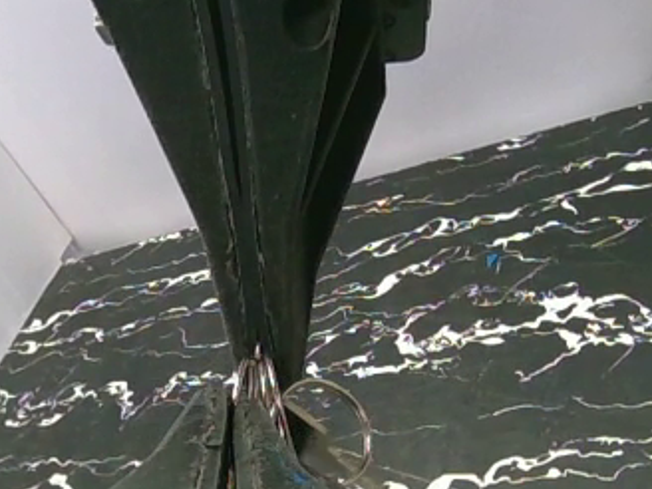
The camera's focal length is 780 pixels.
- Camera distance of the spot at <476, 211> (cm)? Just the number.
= 71.3
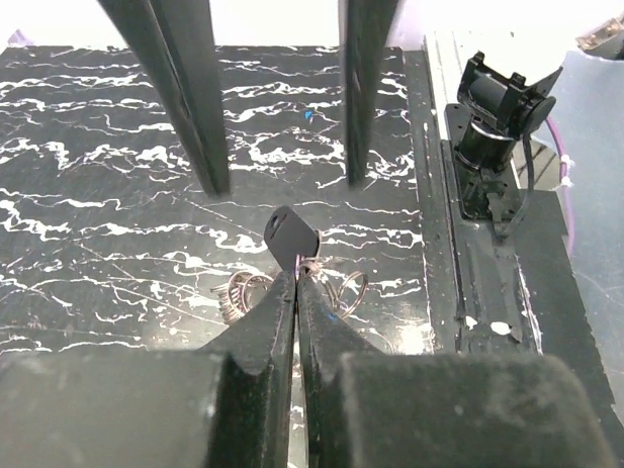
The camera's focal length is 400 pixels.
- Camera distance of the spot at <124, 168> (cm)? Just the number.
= 52.0
